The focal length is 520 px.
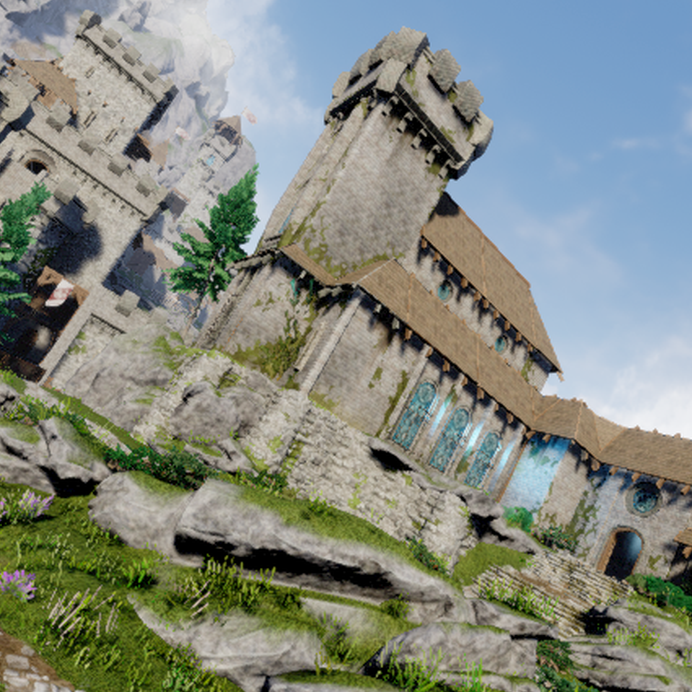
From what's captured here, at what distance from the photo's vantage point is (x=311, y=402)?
77.1 ft

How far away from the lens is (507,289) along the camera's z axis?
35928 mm

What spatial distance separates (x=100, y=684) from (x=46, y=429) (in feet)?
25.9

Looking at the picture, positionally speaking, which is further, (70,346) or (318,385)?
(70,346)

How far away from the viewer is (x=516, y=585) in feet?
69.4

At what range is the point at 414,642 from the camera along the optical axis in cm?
967

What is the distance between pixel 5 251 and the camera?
30.7 m

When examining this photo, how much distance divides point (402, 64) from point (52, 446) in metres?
25.2

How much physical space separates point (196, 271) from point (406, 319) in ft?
50.6

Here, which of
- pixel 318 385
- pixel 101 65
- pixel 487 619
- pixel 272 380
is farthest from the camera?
pixel 101 65

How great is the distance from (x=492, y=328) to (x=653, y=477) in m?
12.7

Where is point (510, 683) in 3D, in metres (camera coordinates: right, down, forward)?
(3.38, 6.91, 10.03)

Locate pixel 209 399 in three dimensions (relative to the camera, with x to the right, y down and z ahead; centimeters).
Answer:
(-571, 233, 2220)

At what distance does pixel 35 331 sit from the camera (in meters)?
52.2

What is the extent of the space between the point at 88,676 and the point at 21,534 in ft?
15.2

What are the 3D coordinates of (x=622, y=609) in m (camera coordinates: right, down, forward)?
(9.92, 9.43, 17.50)

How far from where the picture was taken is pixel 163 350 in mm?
28794

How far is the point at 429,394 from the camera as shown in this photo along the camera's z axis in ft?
90.5

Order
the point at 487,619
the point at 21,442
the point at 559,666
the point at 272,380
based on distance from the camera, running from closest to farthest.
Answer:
the point at 487,619, the point at 21,442, the point at 559,666, the point at 272,380

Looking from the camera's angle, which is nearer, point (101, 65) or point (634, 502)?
point (634, 502)

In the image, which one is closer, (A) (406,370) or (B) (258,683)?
(B) (258,683)

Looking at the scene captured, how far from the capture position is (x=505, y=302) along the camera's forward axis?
34.7 meters

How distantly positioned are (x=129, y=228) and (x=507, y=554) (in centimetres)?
4934
